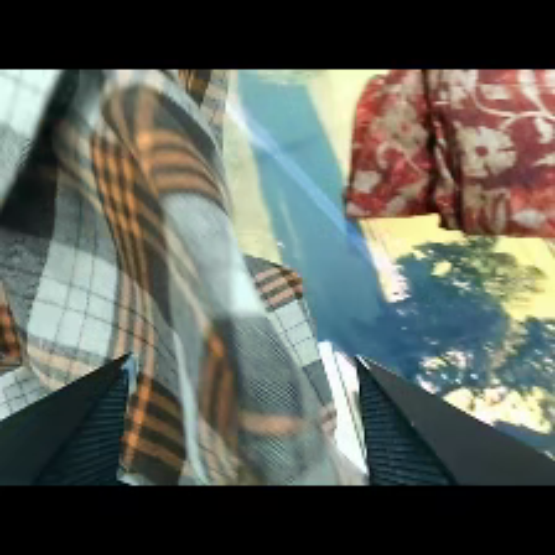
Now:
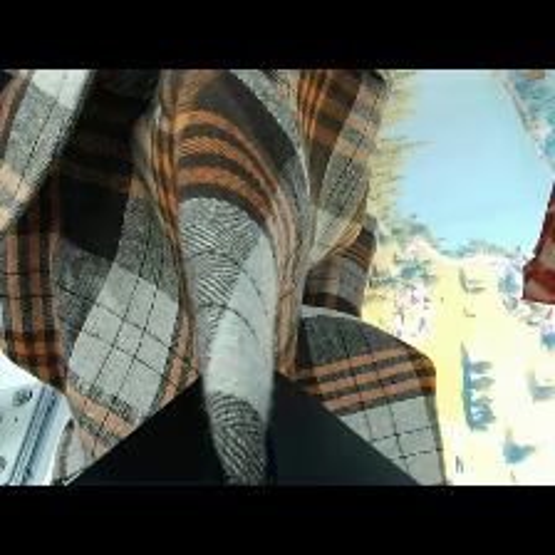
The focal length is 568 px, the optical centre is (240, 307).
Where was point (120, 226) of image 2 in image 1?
[52, 210]
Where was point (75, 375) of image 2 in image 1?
[36, 337]
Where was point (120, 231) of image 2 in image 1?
[53, 214]
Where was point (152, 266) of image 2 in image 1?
[87, 239]
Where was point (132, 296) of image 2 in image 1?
[74, 265]
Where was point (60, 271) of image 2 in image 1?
[4, 253]
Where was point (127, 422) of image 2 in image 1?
[89, 365]
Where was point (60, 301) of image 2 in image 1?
[8, 278]
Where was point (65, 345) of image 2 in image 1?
[20, 314]
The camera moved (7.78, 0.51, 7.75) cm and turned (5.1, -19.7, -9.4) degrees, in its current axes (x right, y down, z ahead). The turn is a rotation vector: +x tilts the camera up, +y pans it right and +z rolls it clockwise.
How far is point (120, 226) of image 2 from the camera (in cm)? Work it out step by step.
Match in image 1: (52, 210)
Lens distortion: small
Without the rotation = (52, 210) rotated by (-5.1, 19.7, 9.4) degrees = (267, 253)
Disparity in x = 267 - 120 = 147 px
Pixels from centre = 267 - 240 = 27 px
Depth = (focal length * move right - pixels from centre * move ahead) / disparity = (568 * 7.78 - 27 * 7.75) / 147 = (4419.04 - 209.25) / 147 = 4209.79 / 147 = 28.6 cm
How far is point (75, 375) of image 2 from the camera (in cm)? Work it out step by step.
Match in image 1: (36, 337)
Lens distortion: small
Without the rotation = (36, 337) rotated by (-5.1, 19.7, 9.4) degrees = (232, 369)
Disparity in x = 232 - 75 = 157 px
Pixels from centre = 232 - 240 = -8 px
Depth = (focal length * move right - pixels from centre * move ahead) / disparity = (568 * 7.78 - (-8) * 7.75) / 157 = (4419.04 - (-62)) / 157 = 4481.04 / 157 = 28.5 cm
